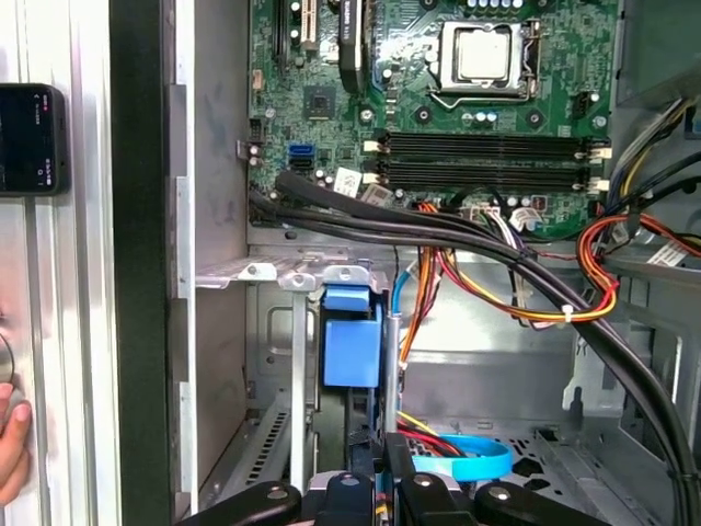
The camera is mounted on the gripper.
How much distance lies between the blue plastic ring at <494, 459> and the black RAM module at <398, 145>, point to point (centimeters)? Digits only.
20.0
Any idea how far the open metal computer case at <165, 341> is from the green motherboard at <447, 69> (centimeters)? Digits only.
24.7
